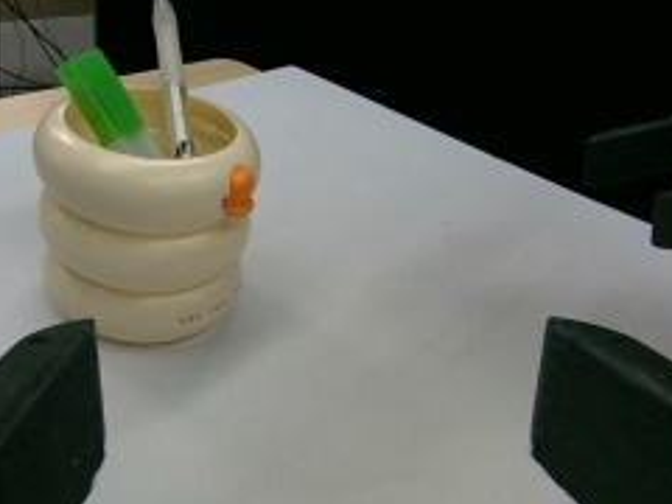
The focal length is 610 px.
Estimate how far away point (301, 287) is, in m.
0.363
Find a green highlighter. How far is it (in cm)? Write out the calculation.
Position in the image: (88, 77)
Opposite edges: (90, 123), (130, 98)
Span in the image = sqrt((130 - 90)^2 + (123 - 98)^2) = 47 px
Real span ≈ 2.2 cm
Depth = focal length * real span / span in the image = 610 * 2.2 / 47 = 28.6 cm
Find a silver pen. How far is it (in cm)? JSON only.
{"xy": [161, 9], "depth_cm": 29.2}
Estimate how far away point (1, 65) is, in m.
2.005
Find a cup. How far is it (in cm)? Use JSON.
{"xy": [147, 219], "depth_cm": 25.0}
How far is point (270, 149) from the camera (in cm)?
50.2
